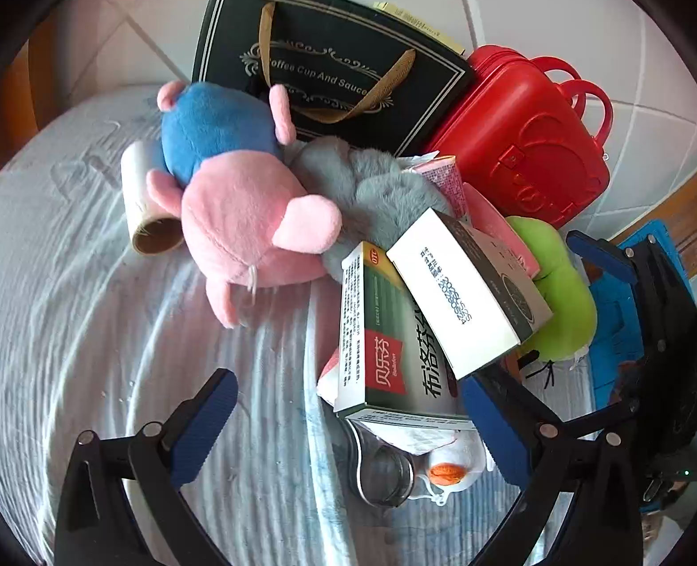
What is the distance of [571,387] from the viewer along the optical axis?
1.109 ft

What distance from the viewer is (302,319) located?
0.202 m

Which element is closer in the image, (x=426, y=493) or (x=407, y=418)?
(x=407, y=418)

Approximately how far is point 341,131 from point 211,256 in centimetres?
23.0

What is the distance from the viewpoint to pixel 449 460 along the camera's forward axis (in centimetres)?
15.6

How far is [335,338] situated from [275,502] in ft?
0.432

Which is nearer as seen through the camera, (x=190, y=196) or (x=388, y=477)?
(x=190, y=196)

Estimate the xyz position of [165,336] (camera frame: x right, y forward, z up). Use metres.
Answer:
(-0.121, 0.148, -0.034)

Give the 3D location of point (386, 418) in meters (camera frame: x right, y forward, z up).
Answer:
(0.015, 0.098, -0.054)

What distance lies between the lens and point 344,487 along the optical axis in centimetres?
15.6

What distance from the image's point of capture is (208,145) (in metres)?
0.143

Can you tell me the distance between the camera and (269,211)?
0.436 ft

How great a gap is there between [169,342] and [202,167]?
0.369ft

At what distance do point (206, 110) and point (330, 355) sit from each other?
201 mm

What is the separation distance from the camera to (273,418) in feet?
0.528

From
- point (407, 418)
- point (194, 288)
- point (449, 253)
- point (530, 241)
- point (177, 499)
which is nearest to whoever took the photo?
point (177, 499)

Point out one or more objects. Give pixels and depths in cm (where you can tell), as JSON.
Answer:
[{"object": "closed red case", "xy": [525, 149], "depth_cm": 24.1}, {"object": "white duck toy", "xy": [446, 469], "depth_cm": 15.1}, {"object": "black gift bag", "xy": [330, 69], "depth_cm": 21.6}, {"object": "green plush", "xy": [561, 296], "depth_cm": 25.3}, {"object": "metal strainer", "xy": [383, 473], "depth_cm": 16.9}, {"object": "green medicine box", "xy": [392, 362]}]

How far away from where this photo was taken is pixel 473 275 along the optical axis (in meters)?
0.111
